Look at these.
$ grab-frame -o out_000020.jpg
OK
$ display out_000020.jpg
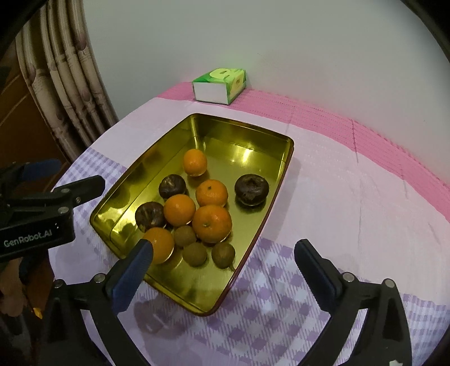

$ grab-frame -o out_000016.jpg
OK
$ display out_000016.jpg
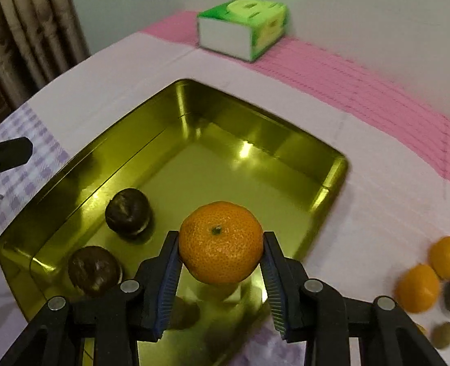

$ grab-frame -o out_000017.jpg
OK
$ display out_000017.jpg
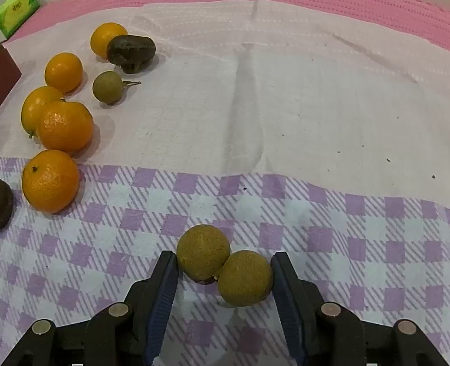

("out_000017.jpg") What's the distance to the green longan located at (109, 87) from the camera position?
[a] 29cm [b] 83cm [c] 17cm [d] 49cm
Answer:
c
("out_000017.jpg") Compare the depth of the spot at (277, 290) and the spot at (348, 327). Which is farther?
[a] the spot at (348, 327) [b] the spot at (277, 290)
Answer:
b
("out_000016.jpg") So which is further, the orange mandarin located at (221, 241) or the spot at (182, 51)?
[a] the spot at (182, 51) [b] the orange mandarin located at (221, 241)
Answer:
a
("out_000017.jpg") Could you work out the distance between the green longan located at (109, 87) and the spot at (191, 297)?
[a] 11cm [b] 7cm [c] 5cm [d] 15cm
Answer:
d
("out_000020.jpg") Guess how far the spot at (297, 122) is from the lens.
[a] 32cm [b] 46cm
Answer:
a
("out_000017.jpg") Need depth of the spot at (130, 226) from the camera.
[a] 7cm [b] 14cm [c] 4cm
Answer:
b
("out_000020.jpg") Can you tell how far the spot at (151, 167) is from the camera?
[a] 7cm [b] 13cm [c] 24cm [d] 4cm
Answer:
c
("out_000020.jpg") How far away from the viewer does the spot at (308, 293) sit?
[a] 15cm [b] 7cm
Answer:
a
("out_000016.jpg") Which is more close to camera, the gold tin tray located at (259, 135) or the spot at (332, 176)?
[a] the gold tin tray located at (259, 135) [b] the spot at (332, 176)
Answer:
b
